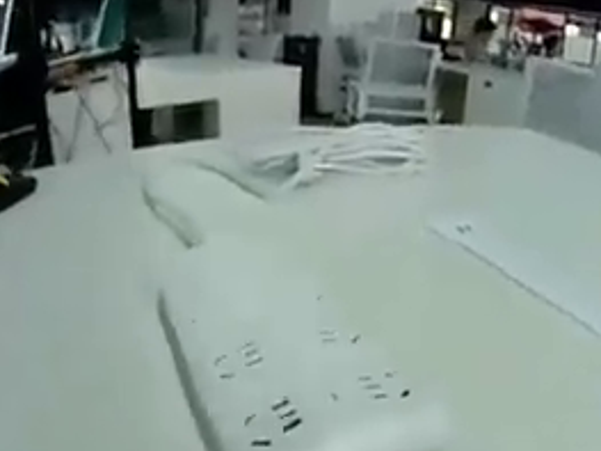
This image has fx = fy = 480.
Camera-wise, the spot at pixel (426,120) or the power strip @ (295,394), which is closer? Format: JSON
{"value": "power strip @ (295,394)"}
How far is the spot at pixel (334,78) from me, looking through this camera in cm? Format: JSON
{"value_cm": 458.0}
quick q: the spot at pixel (380,388) under 46 cm from the cam? Format: JSON
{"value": true}
Looking at this photo, what's the depth of the spot at pixel (270,182) in cm? Format: JSON
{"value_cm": 55.3}
Say the depth of the spot at pixel (593,108). Use cm. Format: JSON
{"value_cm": 103.4}
How far away does the spot at pixel (115,216) sit from the point where this was shot in cm? Format: JSON
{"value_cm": 47.7}
Estimate the camera's range to the spot at pixel (547,33). Use cm. Format: JSON
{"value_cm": 462.2}
